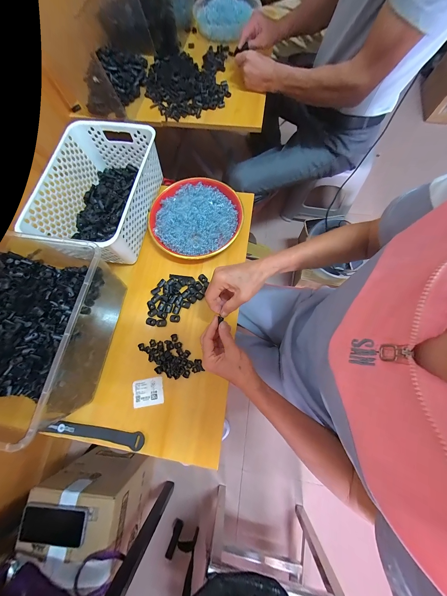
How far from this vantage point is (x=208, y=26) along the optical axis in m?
0.702

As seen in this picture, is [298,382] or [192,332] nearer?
[298,382]

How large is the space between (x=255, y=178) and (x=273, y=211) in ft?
1.314

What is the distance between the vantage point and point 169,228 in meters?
0.480

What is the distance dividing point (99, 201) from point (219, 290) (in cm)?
38.9

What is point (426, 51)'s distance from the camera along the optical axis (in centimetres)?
47.9

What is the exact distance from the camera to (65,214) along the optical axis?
0.474 m

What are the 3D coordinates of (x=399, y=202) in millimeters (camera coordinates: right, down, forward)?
(233, -127, 271)

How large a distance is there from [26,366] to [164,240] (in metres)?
0.365

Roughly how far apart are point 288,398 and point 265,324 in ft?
0.560

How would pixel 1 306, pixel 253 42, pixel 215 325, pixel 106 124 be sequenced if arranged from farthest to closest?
pixel 253 42 > pixel 106 124 > pixel 1 306 > pixel 215 325

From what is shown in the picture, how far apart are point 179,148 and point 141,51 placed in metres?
0.305

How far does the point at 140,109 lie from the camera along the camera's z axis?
24.98 inches

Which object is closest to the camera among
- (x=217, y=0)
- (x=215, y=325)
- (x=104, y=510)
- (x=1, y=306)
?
(x=215, y=325)

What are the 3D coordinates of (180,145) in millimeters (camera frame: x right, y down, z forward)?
(-191, -686, 919)

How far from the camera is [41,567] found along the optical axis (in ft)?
1.636

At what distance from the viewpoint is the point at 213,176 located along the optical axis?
3.315 feet

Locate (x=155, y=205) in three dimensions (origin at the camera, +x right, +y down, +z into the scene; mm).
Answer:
(-169, -228, 507)

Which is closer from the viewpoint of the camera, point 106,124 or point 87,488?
point 106,124

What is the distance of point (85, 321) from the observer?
394 millimetres

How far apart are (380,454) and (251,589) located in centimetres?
59.1

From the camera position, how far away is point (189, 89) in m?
0.627

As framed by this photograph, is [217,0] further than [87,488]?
Yes
